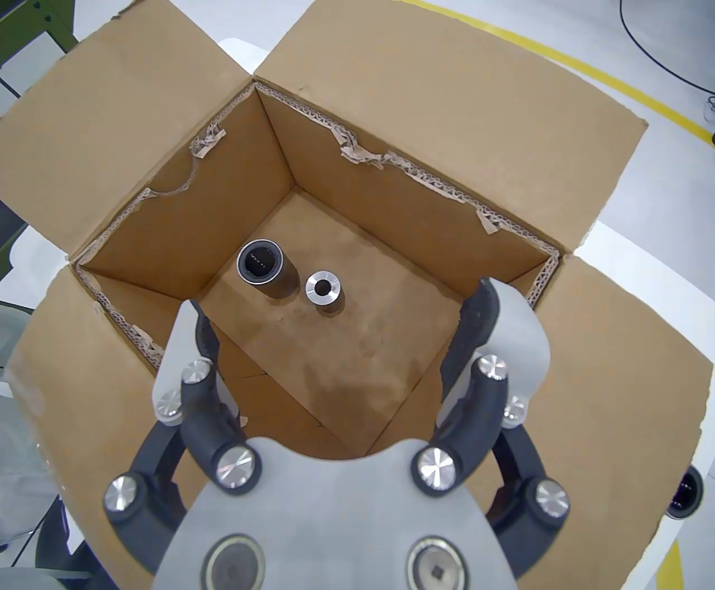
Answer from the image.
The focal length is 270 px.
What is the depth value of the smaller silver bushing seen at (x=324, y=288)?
29.9 cm
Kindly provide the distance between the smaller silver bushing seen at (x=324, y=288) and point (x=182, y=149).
18.4 cm
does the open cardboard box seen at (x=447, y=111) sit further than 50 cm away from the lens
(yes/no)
No
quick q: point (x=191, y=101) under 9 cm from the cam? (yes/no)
No
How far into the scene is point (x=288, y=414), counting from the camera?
25.8 cm
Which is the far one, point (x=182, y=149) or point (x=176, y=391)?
Point (x=182, y=149)
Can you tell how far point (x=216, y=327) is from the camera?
33.0 cm
